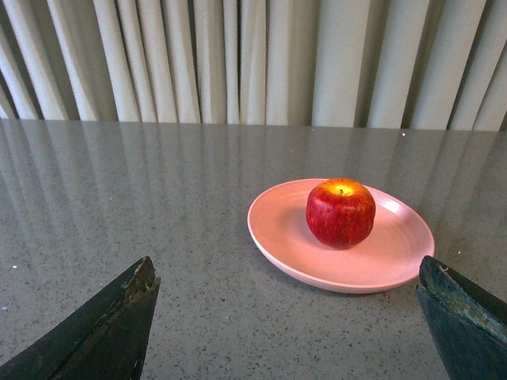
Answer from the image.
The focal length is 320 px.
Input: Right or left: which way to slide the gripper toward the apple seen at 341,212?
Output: right
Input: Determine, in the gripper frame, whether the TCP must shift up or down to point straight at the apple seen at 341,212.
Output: down
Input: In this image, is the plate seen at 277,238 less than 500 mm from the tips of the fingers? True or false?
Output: true
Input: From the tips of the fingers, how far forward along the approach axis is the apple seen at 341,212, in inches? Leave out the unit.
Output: 6.9
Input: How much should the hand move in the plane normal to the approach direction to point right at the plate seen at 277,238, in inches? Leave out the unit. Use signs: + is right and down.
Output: (0.7, 5.8)
